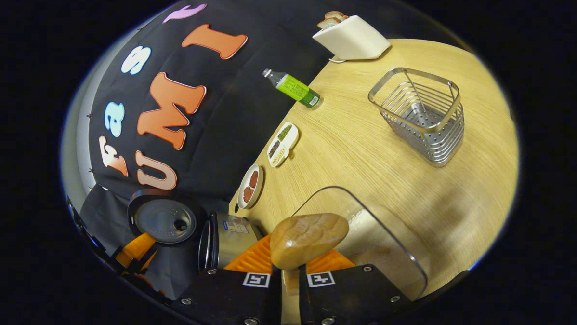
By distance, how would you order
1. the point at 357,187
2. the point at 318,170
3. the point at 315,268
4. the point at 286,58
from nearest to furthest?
the point at 315,268, the point at 357,187, the point at 318,170, the point at 286,58

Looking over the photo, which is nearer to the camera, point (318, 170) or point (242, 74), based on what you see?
point (318, 170)

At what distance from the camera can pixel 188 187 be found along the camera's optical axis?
0.764 metres

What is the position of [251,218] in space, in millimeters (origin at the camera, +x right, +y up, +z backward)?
(-134, -227, -512)

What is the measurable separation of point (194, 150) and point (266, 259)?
29.09 inches

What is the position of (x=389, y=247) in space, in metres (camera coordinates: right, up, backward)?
(0.124, -0.116, -0.131)

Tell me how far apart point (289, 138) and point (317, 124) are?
4.38 inches

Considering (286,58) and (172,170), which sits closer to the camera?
(286,58)

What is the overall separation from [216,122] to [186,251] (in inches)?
24.10

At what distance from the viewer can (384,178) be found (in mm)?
188

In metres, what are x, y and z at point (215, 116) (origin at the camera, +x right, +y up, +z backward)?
(-0.321, 0.228, -0.601)

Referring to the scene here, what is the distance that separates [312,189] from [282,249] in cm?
24.1

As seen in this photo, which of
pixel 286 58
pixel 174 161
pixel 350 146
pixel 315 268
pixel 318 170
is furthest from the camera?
pixel 174 161

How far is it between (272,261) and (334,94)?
463mm

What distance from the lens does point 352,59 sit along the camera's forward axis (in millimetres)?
355

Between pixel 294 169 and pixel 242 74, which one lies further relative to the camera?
pixel 242 74

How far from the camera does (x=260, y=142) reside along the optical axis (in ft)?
2.408

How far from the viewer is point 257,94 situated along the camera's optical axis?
1.942 ft

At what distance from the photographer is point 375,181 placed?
19.8 centimetres

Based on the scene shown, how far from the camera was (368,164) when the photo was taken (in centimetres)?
22.3

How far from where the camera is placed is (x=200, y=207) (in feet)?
1.279

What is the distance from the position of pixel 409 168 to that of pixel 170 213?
21.43 inches

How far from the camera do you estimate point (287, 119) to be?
62.0 cm
